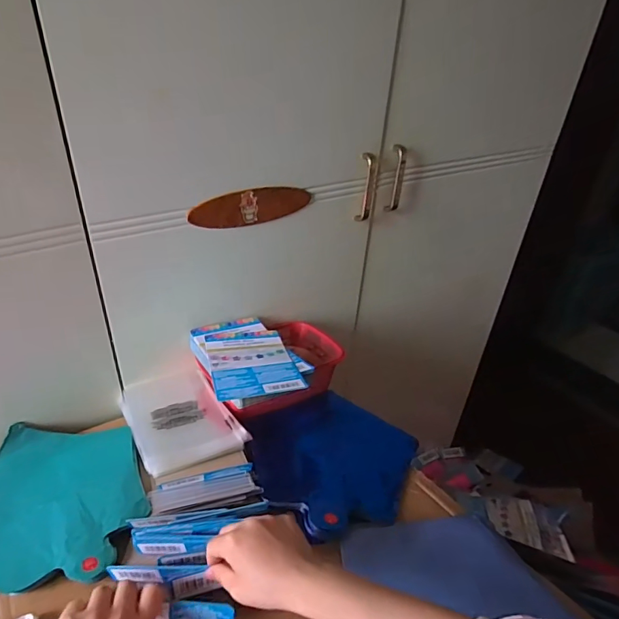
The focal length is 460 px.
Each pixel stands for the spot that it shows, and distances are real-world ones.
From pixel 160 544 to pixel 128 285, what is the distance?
37.7 centimetres

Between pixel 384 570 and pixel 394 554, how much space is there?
0.070ft

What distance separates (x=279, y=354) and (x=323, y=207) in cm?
25.9

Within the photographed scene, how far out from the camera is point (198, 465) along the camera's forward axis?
1.833 feet

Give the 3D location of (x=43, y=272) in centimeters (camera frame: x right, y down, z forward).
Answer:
(-36.2, -5.0, 59.1)

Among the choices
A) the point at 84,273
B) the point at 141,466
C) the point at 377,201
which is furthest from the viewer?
the point at 377,201

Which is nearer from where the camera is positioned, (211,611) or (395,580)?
(211,611)

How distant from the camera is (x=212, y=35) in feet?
2.219

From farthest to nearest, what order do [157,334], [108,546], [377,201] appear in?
[377,201], [157,334], [108,546]

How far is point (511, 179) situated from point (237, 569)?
1050 mm

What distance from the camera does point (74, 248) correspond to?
606mm

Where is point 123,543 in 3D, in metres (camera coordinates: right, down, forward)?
(-0.205, 0.257, 0.454)

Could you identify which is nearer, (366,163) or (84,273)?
(84,273)

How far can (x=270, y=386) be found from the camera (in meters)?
0.565

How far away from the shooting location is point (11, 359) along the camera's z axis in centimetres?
58.0

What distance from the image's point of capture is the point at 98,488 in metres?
0.516

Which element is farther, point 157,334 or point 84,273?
point 157,334

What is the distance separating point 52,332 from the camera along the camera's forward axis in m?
0.611

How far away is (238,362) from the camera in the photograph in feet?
2.060

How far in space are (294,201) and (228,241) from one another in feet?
0.390

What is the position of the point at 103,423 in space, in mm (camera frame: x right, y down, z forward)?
(-319, 176, 655)

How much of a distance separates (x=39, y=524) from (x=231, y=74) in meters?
0.652

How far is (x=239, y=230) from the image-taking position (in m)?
0.729
